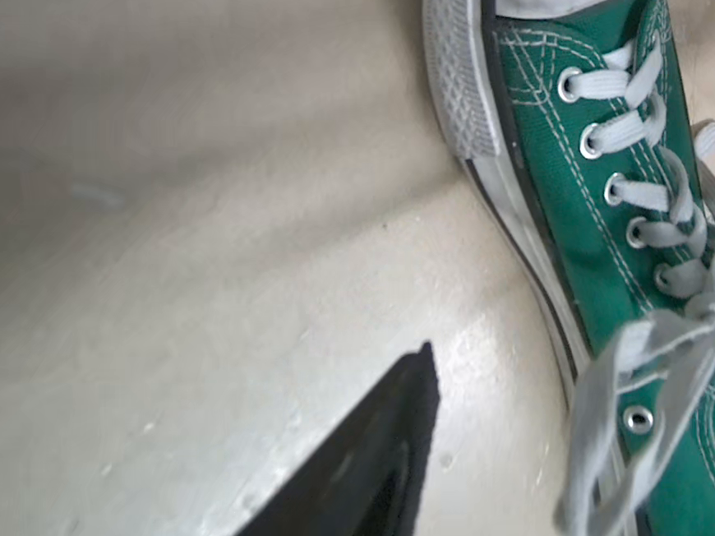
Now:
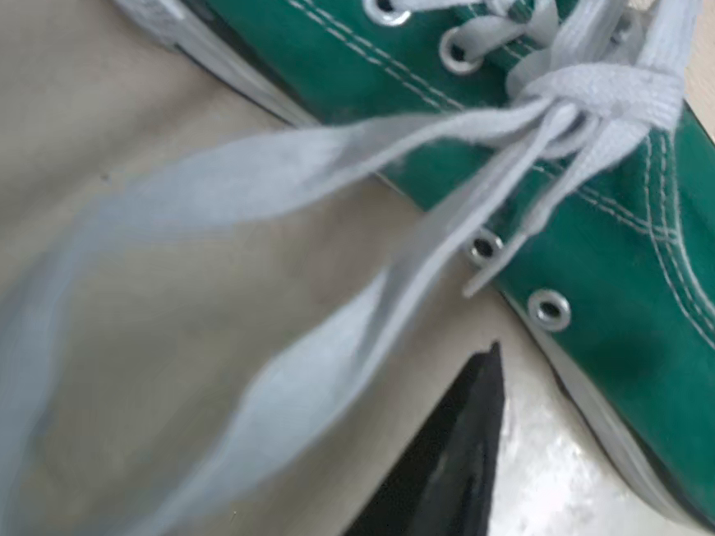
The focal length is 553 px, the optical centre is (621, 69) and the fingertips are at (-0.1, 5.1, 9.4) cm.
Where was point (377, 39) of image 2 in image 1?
[603, 212]
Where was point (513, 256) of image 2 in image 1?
[643, 384]
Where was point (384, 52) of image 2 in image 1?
[604, 222]
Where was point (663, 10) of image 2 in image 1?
out of view
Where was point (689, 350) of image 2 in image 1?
[700, 469]
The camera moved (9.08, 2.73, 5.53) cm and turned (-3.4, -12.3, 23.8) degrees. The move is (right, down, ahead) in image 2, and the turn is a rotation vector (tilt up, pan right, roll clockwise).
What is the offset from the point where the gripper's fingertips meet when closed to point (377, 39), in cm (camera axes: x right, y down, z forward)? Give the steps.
In image 1: (603, 212)
Lens distortion: small
Without the rotation = (603, 212) rotated by (3.4, 12.3, -23.8) degrees = (773, 152)
Parallax in x = 773 - 377 = 396 px
Pixels from centre = 773 - 621 = 152 px
Depth = (focal length × move right - pixels from centre × move ahead) / parallax = (553 × 9.08 - 152 × 5.53) / 396 = (5021.24 - 840.56) / 396 = 4180.68 / 396 = 10.6 cm
Right of the camera = (x - centre x) × depth / focal length = (377 - 621) × 10.6 / 553 = -4.7 cm
Down from the camera = (y - centre y) × depth / focal length = (39 - 69) × 10.6 / 553 = -0.6 cm
Offset = (right, down, depth) - fingertips = (-4.7, -0.6, 10.6) - (-0.1, 5.1, 9.4) = (-4.6, -5.7, 1.2) cm
Would the fingertips close on that exact spot? no
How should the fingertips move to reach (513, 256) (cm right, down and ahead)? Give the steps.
In image 1: (643, 384)
Lens distortion: small
Without the rotation = (643, 384) rotated by (3.4, 12.3, -23.8) degrees = (883, 298)
Parallax in x = 883 - 513 = 370 px
Pixels from centre = 883 - 621 = 262 px
Depth = (focal length × move right - pixels from centre × move ahead) / parallax = (553 × 9.08 - 262 × 5.53) / 370 = (5021.24 - 1448.86) / 370 = 3572.38 / 370 = 9.7 cm
Right of the camera ≈ -1.9 cm
Down from the camera ≈ 3.1 cm
Offset = (right, down, depth) - fingertips = (-1.9, 3.1, 9.7) - (-0.1, 5.1, 9.4) = (-1.8, -2.0, 0.3) cm
Would the fingertips close on that exact spot? maybe
